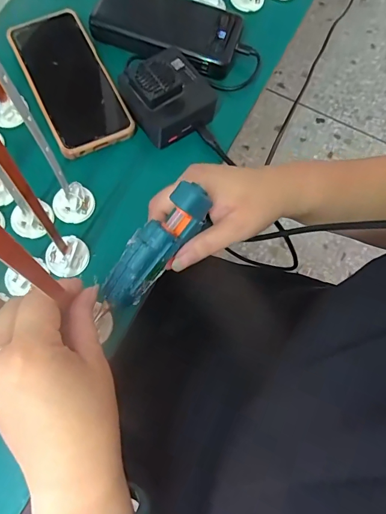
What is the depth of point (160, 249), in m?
0.280
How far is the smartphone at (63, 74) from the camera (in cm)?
39.2
